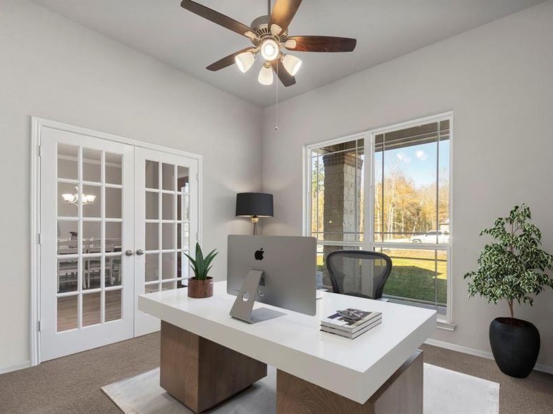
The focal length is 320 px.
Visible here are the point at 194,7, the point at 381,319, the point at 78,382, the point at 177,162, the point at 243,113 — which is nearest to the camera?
the point at 381,319

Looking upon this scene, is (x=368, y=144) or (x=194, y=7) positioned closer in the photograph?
(x=194, y=7)

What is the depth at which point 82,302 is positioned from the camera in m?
3.02

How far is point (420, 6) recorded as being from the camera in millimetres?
2786

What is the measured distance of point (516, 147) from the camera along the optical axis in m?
2.87

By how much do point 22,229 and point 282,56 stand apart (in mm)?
2578

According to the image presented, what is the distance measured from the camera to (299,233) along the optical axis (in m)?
4.52

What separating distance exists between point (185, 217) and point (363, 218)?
2206 millimetres

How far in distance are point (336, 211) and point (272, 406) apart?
2.66 m

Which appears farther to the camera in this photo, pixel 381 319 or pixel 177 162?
pixel 177 162

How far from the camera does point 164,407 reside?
204 centimetres

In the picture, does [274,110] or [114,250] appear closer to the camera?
[114,250]

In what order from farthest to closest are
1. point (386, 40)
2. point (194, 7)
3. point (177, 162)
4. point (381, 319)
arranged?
point (177, 162) → point (386, 40) → point (194, 7) → point (381, 319)

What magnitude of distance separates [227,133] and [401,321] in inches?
142

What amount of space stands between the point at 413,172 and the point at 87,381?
363 cm

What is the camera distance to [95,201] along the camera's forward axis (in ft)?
10.4

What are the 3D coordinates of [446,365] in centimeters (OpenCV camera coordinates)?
(147, 137, 281)

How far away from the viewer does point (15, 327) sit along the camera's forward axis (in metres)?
2.61

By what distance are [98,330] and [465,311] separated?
11.6 feet

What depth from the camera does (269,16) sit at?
213 cm

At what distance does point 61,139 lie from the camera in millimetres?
2918

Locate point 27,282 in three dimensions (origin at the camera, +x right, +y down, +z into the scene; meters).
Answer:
(-2.12, 0.64, 2.69)

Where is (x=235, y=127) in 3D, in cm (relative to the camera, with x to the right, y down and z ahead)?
(-60, -115, 467)
